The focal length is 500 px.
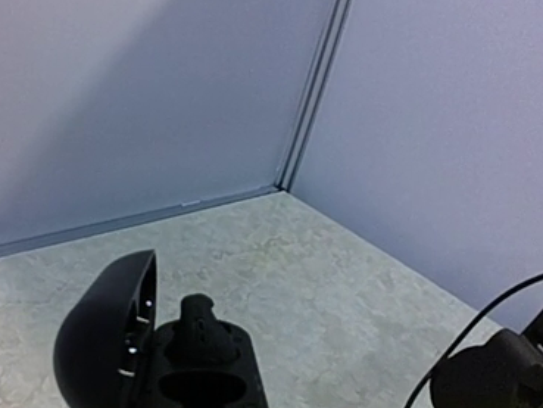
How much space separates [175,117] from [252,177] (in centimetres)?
29.1

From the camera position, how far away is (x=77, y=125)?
0.616 meters

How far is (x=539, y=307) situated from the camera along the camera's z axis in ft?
2.705

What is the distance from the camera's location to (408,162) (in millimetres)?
945

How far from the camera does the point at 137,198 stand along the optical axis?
773 mm

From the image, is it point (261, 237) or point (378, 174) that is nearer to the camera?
point (261, 237)

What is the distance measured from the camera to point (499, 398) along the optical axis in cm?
28.4

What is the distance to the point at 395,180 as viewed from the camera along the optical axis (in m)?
0.968

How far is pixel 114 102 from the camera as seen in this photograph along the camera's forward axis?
648mm

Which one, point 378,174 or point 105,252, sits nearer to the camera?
point 105,252

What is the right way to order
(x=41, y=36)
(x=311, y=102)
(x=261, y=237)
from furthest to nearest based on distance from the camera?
(x=311, y=102) > (x=261, y=237) > (x=41, y=36)

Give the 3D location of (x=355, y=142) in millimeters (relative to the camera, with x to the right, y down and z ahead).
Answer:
(172, -125, 1009)

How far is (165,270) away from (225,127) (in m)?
0.311

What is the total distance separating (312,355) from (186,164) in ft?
1.293

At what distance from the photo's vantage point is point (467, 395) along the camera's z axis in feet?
0.960

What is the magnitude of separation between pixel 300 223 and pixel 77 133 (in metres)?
0.454

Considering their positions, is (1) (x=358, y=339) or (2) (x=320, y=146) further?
(2) (x=320, y=146)

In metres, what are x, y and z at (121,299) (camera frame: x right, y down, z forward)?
(-0.029, 0.019, 0.095)

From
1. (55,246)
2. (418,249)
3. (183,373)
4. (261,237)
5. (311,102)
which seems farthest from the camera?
(311,102)

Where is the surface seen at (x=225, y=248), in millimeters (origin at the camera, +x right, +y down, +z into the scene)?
(-70, 68, 768)

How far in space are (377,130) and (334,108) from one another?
0.107m

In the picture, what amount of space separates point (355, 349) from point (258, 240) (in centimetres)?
26.1

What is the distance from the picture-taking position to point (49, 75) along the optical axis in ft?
1.787
